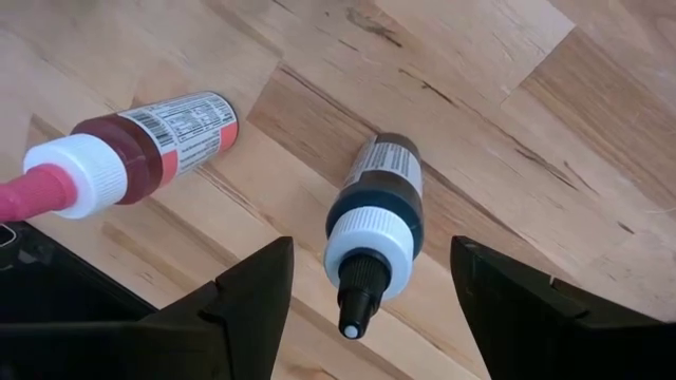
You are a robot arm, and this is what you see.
Prompt: If this photo were mirrored by mistake, on which side of the large dark food coloring bottle at x=374, y=221 would the pink bottle at x=101, y=167 appear, right or left? Answer in JSON.
Response: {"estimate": "right"}

Prompt: If someone behind the camera can't find the pink bottle at x=101, y=167, should I say check to the right or left of the large dark food coloring bottle at x=374, y=221? Answer in JSON.
Response: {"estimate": "left"}

